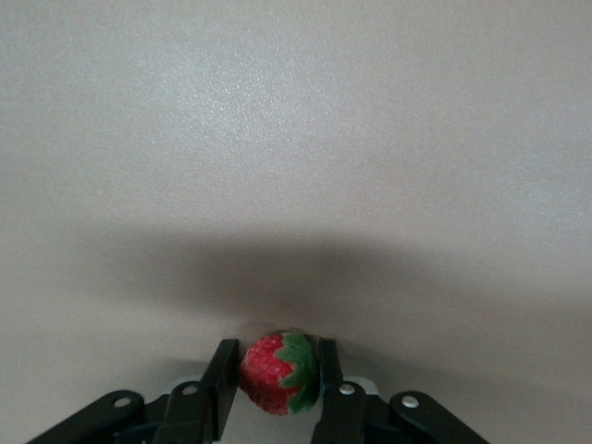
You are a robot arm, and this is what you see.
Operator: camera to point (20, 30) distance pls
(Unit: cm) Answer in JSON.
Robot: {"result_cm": 12.9}
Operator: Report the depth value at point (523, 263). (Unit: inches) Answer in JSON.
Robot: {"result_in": 6.0}
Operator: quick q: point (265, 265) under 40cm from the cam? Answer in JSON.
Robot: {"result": true}
